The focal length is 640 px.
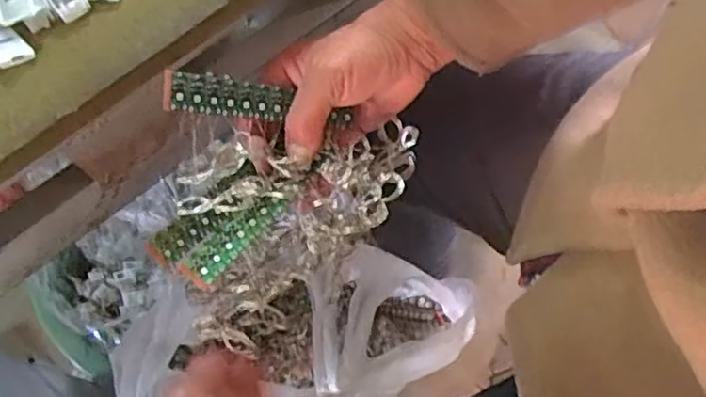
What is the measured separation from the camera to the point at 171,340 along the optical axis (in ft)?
1.856

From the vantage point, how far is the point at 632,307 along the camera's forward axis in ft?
0.962

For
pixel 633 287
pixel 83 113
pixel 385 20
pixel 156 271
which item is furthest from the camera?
pixel 156 271

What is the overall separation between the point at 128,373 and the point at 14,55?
13.34 inches

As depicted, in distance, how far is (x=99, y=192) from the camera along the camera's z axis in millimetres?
449

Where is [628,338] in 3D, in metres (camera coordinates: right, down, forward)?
(0.130, 0.066, 0.301)

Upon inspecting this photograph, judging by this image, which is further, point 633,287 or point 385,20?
point 385,20

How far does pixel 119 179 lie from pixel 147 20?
0.141 metres

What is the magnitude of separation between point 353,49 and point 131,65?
0.123 m

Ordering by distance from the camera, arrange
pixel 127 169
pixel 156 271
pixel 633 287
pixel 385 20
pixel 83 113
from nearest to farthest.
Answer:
1. pixel 633 287
2. pixel 83 113
3. pixel 385 20
4. pixel 127 169
5. pixel 156 271

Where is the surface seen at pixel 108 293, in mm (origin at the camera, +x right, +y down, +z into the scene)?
(-327, 127, 855)

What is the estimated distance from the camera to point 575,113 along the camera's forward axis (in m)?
0.408

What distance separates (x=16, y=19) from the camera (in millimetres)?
346

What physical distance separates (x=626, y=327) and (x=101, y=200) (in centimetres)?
35.1

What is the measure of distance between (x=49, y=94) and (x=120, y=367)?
0.335 m

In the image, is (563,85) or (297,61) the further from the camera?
(563,85)

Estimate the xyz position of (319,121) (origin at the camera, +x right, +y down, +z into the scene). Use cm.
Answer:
(-2.0, -4.5, 37.7)

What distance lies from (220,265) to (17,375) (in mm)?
442

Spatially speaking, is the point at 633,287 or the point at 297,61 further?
the point at 297,61

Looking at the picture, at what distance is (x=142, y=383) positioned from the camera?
53.1 cm

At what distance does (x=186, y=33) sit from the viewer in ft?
1.152

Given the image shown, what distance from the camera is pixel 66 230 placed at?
0.455m

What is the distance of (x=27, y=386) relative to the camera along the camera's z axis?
67.8 cm
